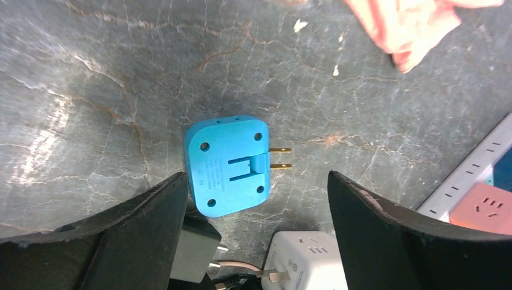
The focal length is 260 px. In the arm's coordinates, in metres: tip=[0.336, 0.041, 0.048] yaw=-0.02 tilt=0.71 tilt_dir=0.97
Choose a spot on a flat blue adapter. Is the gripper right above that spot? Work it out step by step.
Flat blue adapter: at (226, 164)
Where the gripper would land: (239, 163)
Gap right in the image ≈ -0.009 m
Gap up in the image ≈ 0.001 m
Image right, in the arm's axes = (cos(yaw), sin(yaw)) = (cos(-0.02), sin(-0.02)) = (1.000, -0.020)
Image up, in the arm's axes = (-sin(yaw), cos(yaw)) = (0.020, 1.000)
Move = gap right · image right + gap up · image up = -0.009 · (1.000, -0.020) + 0.001 · (0.020, 1.000) = (-0.009, 0.001) m
Goal = tip + move = (0.336, 0.041) + (-0.009, 0.001) = (0.327, 0.042) m
Distance to move = √((-0.009)² + 0.001²) = 0.009 m
Lined up (within 0.02 m)? 0.009 < 0.02, so yes
